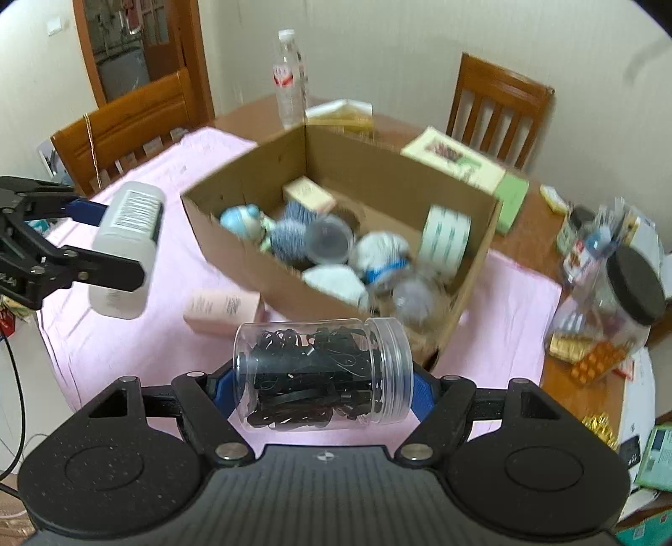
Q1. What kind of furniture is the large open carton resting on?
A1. A cloth-covered wooden table

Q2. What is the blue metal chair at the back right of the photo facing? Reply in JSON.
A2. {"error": "wrong detail", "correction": "The chair at the back right is brown and wooden, not blue metal."}

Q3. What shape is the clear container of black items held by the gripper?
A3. It is a cylinder lying on its side.

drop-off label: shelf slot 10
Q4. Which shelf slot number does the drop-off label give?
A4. Slot 10

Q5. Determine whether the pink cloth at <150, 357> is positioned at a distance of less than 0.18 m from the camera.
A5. No.

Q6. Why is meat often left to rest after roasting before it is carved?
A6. Resting lets the juices settle back through the meat so that it stays moist when cut.

